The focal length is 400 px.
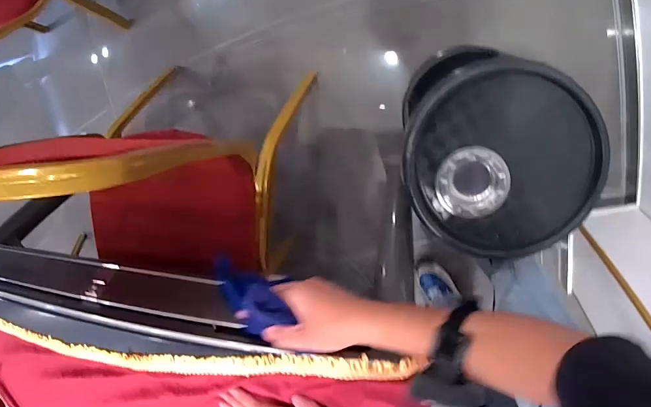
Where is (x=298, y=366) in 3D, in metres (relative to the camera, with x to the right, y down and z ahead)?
(-0.038, 0.183, 0.439)

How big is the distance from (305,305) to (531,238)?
0.50 m

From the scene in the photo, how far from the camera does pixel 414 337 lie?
1.423 ft

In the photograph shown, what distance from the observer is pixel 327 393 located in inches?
17.78

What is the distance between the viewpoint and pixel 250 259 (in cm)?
77.1

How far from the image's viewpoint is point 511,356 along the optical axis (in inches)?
11.84

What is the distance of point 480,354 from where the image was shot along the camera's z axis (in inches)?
12.89

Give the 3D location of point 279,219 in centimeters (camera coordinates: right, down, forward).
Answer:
(-12.3, 4.0, 106.3)

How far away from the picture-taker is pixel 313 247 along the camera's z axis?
115.7cm

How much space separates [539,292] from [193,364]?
62.4 centimetres

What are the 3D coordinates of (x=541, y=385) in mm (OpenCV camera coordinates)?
(174, 149, 272)

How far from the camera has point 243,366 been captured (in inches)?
17.58

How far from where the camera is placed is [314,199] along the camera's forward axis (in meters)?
1.19

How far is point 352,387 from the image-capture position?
0.44 meters
